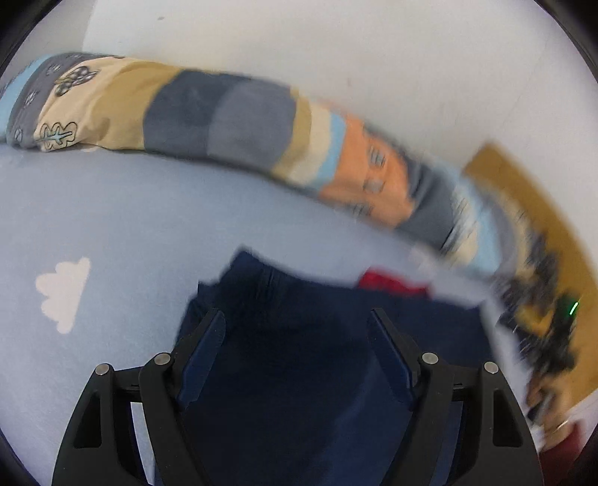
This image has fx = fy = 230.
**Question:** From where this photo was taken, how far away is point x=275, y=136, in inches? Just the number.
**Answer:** 12.0

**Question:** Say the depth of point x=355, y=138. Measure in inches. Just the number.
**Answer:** 14.6

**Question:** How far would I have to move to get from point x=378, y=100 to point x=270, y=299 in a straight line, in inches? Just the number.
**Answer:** 34.4

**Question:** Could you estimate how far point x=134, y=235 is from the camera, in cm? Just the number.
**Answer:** 21.8

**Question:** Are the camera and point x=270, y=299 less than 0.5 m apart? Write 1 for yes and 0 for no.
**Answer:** 1

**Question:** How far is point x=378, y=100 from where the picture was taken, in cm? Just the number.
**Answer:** 71.6

